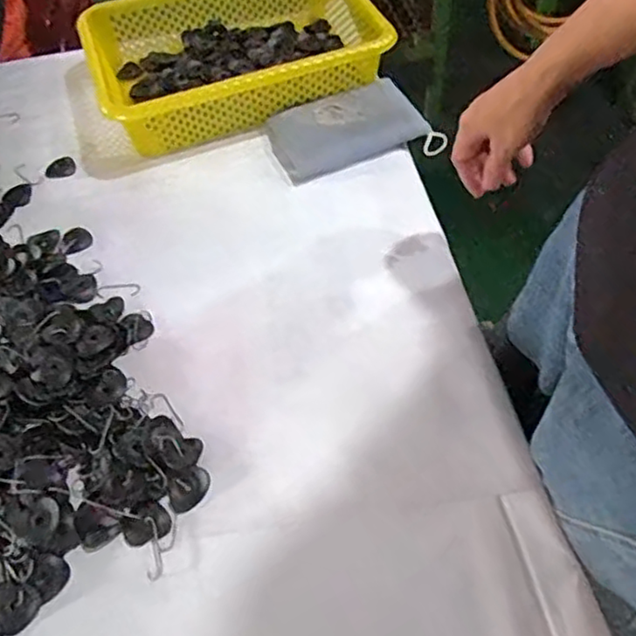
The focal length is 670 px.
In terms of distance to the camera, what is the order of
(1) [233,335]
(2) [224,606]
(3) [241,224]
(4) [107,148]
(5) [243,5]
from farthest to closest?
(5) [243,5] > (4) [107,148] > (3) [241,224] > (1) [233,335] > (2) [224,606]

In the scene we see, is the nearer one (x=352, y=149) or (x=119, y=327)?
(x=119, y=327)

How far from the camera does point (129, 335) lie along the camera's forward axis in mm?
635

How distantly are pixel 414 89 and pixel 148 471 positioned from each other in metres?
1.21

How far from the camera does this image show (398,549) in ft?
1.69

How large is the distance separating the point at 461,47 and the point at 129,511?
51.54 inches

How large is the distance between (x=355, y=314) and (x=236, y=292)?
0.12 metres

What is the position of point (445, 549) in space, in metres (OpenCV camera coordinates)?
(0.096, 0.172, 0.514)

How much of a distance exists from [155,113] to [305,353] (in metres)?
0.32

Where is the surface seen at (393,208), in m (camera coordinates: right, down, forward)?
(0.081, -0.119, 0.715)

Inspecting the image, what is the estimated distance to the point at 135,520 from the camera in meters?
0.54

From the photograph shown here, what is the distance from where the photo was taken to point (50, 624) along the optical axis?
19.64 inches

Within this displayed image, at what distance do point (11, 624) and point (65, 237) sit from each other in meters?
0.39

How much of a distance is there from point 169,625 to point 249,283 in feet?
1.03

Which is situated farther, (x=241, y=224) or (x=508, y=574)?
(x=241, y=224)

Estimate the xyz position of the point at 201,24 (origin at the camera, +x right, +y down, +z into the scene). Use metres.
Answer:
(-0.162, -0.407, 0.898)

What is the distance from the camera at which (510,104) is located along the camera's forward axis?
507mm

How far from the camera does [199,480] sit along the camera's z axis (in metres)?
0.55

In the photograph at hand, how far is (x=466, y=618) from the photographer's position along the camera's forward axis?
48.9cm

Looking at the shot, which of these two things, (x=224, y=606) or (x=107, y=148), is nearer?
(x=224, y=606)

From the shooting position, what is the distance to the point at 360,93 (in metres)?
0.80

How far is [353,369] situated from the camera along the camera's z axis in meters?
0.61

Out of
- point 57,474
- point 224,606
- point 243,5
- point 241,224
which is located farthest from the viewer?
point 243,5
